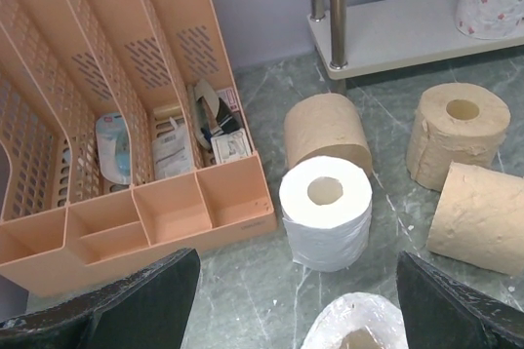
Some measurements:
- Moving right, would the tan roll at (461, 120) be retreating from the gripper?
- yes
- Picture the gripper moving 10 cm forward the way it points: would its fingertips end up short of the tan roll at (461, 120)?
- yes
